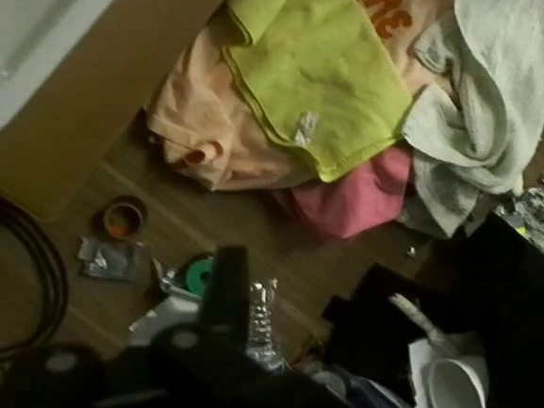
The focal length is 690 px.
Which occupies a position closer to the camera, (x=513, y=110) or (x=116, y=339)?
(x=513, y=110)

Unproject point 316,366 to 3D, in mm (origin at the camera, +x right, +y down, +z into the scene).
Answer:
(59, 212, 914)

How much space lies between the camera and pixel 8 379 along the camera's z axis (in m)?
0.107

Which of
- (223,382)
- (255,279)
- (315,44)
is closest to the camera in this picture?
(223,382)

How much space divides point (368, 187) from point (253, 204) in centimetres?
15.2

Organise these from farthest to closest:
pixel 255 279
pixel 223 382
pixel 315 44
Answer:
pixel 255 279 → pixel 315 44 → pixel 223 382

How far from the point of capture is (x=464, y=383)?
83.1 cm

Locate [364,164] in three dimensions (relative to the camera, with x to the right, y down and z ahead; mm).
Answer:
(102, -44, 758)

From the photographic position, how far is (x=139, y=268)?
856 millimetres

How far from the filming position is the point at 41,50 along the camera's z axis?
0.423 m

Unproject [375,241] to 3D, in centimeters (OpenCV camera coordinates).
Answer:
(13.0, 4.7, 86.3)

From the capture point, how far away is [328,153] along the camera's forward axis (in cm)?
75.5

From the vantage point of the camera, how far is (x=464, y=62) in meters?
0.767

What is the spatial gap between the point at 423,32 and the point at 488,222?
0.794 feet

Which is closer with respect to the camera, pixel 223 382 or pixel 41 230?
pixel 223 382

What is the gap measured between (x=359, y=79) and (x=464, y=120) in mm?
133

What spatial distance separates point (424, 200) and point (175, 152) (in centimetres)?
29.6

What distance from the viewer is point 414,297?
88.2cm

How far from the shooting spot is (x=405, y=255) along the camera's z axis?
871 mm

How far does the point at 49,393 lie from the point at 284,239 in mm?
757

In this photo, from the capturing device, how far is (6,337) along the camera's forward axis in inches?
34.55

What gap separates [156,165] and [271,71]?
0.588 ft

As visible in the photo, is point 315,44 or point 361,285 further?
point 361,285
